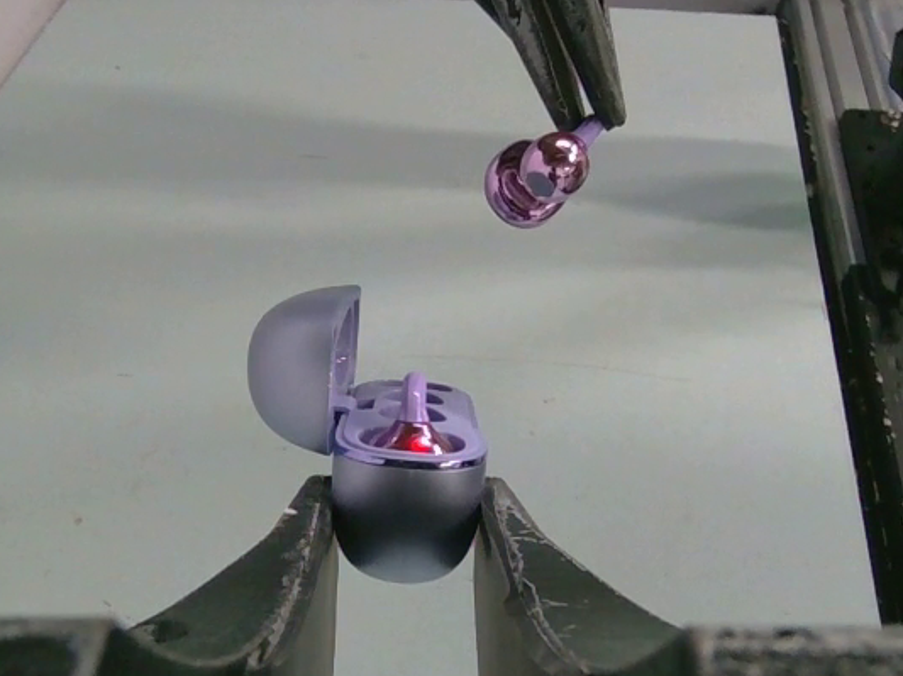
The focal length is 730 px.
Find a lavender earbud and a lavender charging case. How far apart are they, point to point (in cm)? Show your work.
Lavender earbud: at (536, 175), depth ≈ 14.6 cm
Lavender charging case: at (405, 495), depth ≈ 12.0 cm
Difference across the image ≈ 6.6 cm
Depth difference = 14.6 − 12.0 = 2.6 cm
Total distance = √(difference across the image² + depth difference²) = √(6.6² + 2.6²) = 7.1 cm
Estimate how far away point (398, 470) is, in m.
0.12
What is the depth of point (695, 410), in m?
0.46
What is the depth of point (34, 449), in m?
0.46
